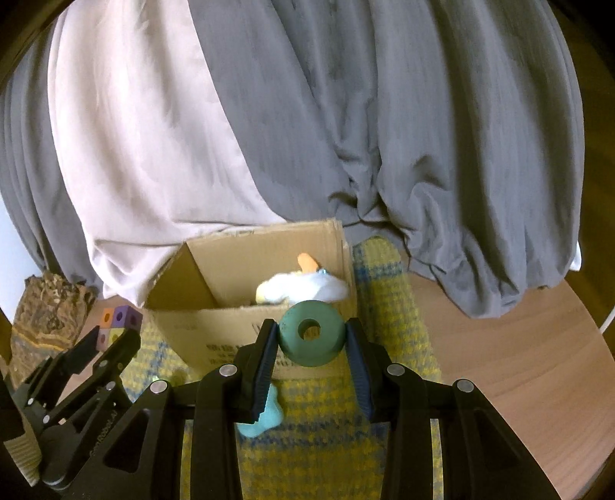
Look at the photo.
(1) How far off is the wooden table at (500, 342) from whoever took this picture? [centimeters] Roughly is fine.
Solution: 25 centimeters
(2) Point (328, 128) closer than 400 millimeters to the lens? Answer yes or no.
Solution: yes
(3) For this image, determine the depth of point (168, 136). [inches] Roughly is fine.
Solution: 13 inches
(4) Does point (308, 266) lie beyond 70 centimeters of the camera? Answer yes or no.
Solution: no
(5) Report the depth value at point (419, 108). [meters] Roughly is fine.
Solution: 0.26 meters
